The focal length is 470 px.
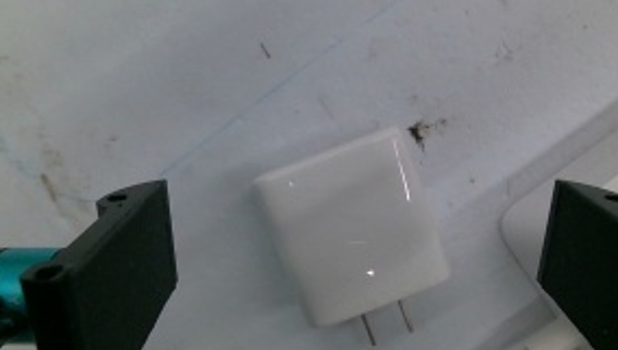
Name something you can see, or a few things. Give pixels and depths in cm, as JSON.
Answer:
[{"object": "adapter", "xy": [351, 227], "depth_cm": 13.6}]

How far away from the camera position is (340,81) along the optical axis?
0.16 metres

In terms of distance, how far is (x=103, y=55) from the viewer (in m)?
0.16

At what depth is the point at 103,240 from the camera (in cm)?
7.7

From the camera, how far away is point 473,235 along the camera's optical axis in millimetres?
164

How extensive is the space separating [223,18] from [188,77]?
23mm

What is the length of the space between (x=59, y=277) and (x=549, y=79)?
0.533ft

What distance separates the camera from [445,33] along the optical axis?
16.4cm

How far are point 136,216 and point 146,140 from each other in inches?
3.03

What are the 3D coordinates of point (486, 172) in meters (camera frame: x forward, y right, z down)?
(0.164, 0.062, -0.001)

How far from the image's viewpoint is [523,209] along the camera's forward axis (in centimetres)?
15.8

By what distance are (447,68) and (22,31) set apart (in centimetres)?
14.3

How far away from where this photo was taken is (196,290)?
162 millimetres

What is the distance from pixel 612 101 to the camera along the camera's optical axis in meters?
0.17

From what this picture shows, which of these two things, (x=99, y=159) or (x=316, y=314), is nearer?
(x=316, y=314)

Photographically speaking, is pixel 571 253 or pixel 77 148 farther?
pixel 77 148

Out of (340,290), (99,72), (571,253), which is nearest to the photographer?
(571,253)

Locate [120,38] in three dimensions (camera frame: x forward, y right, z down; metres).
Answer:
(0.160, -0.063, -0.045)
